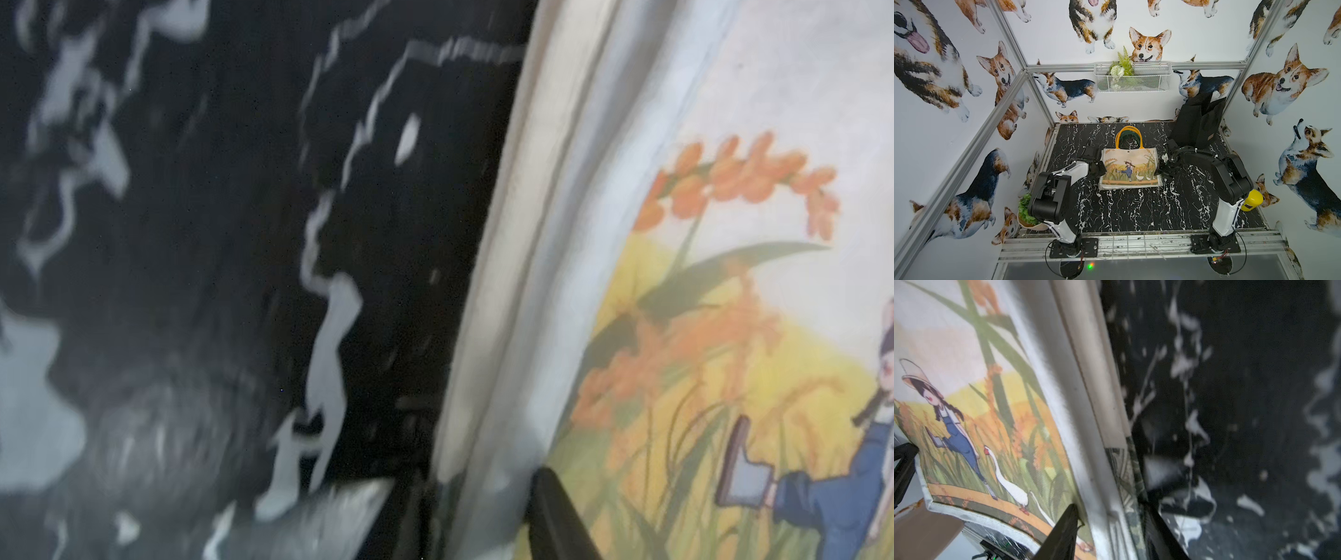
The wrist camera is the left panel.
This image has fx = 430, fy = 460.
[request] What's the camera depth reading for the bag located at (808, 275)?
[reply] 4.4 inches.
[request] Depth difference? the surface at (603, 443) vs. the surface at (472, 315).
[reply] 1.1 inches.
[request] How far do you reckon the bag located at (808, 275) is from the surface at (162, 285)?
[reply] 6.2 inches.
